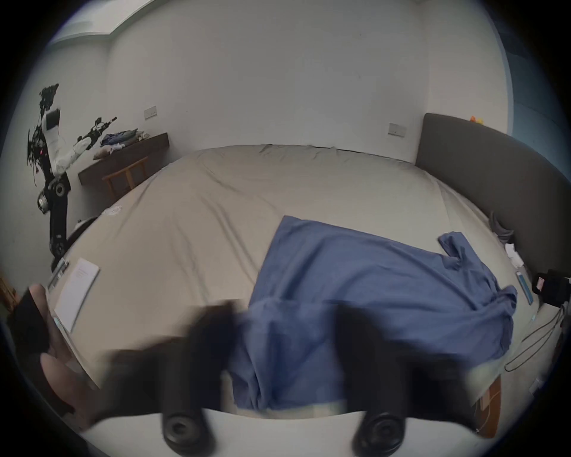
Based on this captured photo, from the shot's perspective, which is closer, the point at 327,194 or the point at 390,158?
the point at 327,194

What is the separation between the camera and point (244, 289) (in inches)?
10.56

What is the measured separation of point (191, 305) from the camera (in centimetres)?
23.6

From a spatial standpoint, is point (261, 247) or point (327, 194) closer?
point (261, 247)

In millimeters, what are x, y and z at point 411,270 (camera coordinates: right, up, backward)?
(262, -87, -284)

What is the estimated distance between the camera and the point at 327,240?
14.23 inches

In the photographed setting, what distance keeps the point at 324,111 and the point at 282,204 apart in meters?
1.028

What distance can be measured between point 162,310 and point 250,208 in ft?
1.120

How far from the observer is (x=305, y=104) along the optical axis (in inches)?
40.47

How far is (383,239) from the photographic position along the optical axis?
36.0cm

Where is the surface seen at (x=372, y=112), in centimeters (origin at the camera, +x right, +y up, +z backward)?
(67.6, 91.2, -100.4)

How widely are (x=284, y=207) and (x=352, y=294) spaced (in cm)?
30.1

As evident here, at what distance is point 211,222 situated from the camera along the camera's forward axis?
1.363ft

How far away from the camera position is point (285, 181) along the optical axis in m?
0.633

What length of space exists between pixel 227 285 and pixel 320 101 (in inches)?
52.13

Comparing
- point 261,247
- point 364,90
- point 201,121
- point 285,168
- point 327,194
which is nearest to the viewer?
point 261,247

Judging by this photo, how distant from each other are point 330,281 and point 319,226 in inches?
6.22

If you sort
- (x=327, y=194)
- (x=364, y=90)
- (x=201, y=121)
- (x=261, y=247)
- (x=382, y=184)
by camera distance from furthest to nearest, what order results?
(x=201, y=121) → (x=364, y=90) → (x=382, y=184) → (x=327, y=194) → (x=261, y=247)

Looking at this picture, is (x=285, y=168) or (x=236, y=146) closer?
(x=285, y=168)

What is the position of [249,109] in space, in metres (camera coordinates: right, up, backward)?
(-0.272, 0.913, -1.061)

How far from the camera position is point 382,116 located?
1.008m

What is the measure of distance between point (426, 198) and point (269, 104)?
3.898 ft

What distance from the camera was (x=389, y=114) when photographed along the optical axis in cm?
98.2
